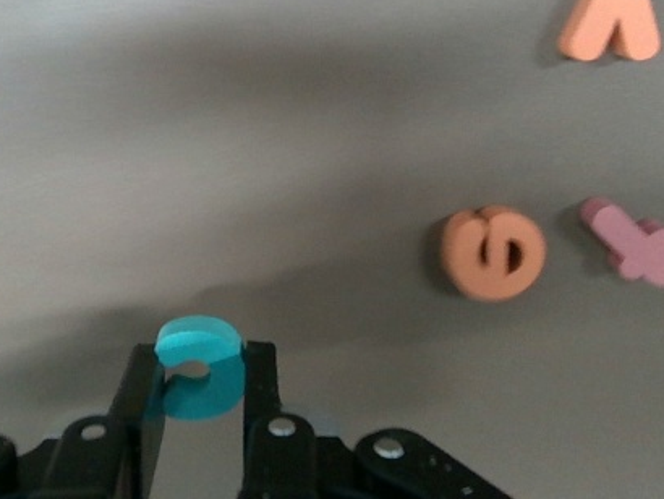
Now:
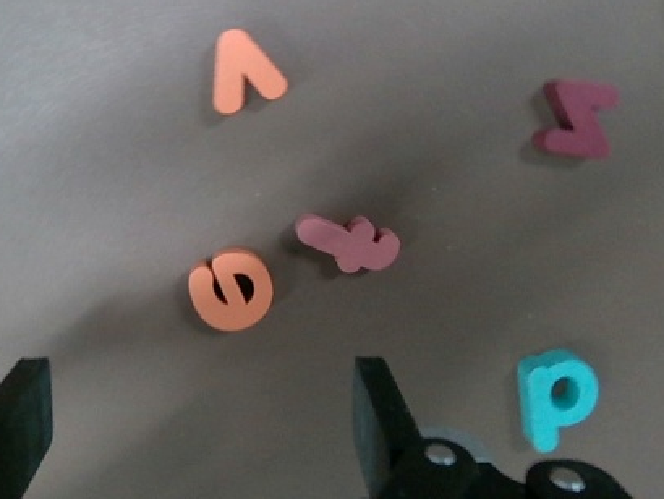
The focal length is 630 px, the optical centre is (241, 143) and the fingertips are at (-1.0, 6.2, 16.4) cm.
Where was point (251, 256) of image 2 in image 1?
[532, 226]
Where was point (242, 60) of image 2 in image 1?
[623, 3]
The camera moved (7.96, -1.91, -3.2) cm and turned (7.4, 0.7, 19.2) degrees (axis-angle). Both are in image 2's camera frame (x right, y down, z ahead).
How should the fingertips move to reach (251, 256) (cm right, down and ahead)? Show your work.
Match in image 1: (532, 226)
Lens distortion: small
Without the rotation = (532, 226) rotated by (-7.4, -0.7, -19.2) degrees = (552, 207)
Shift in x = 552 - 251 = 301 px
Pixels from centre = 552 - 241 = 311 px
Depth = (focal length × move right - pixels from centre × move ahead) / shift = (630 × 7.96 - 311 × (-3.2)) / 301 = (5014.8 - (-995.2)) / 301 = 6010 / 301 = 20.0 cm
Right of the camera = (x - centre x) × depth / focal length = (251 - 241) × 20.0 / 630 = 0.3 cm
Down from the camera = (y - centre y) × depth / focal length = (256 - 143) × 20.0 / 630 = 3.6 cm
From the fingertips = (right, down, depth) - fingertips = (0.3, 3.6, 20.0) - (-1.0, 6.2, 16.4) = (1.3, -2.6, 3.6) cm
If I closed now, would that point be between the fingertips? no
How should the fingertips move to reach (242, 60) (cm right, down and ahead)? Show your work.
Match in image 1: (623, 3)
Lens distortion: small
Without the rotation = (623, 3) rotated by (-7.4, -0.7, -19.2) degrees = (549, -25)
Shift in x = 549 - 242 = 307 px
Pixels from centre = 549 - 241 = 308 px
Depth = (focal length × move right - pixels from centre × move ahead) / shift = (630 × 7.96 - 308 × (-3.2)) / 307 = (5014.8 - (-985.6)) / 307 = 6000.4 / 307 = 19.5 cm
Right of the camera = (x - centre x) × depth / focal length = (242 - 241) × 19.5 / 630 = 0.0 cm
Down from the camera = (y - centre y) × depth / focal length = (60 - 143) × 19.5 / 630 = -2.6 cm
From the fingertips = (right, down, depth) - fingertips = (0.0, -2.6, 19.5) - (-1.0, 6.2, 16.4) = (1.0, -8.8, 3.1) cm
If I closed now, would that point be between the fingertips? no
